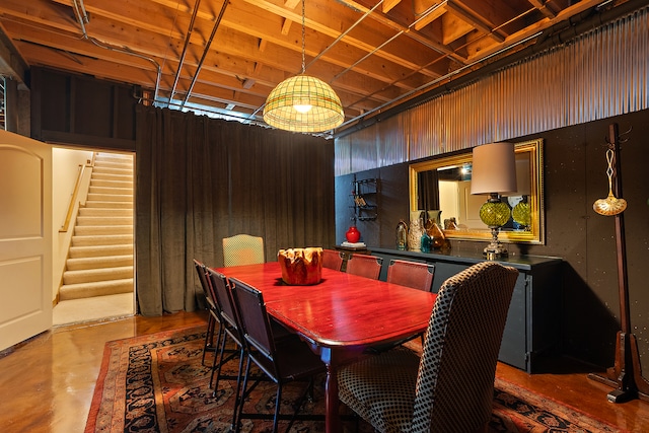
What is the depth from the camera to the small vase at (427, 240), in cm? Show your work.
Opposite edges: (427, 232), (426, 252)
True span across the line of sight ≈ 21.7 cm
Span in pixels = sqrt((427 - 426)^2 + (252 - 232)^2) = 20 px
Focal length ≈ 310 px
Distance = focal length * true span / span in pixels = 310 * 21.7 / 20 = 336.4 cm
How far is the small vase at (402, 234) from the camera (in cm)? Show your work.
Opposite edges: (402, 220), (402, 250)
True span across the line of sight ≈ 36.4 cm
Span in pixels = 250 - 220 = 30 px
Distance = focal length * true span / span in pixels = 310 * 36.4 / 30 = 376.1 cm
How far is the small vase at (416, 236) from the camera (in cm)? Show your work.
Opposite edges: (418, 217), (413, 251)
True span across the line of sight ≈ 38.9 cm
Span in pixels = sqrt((418 - 413)^2 + (251 - 217)^2) = 34 px
Distance = focal length * true span / span in pixels = 310 * 38.9 / 34 = 354.7 cm
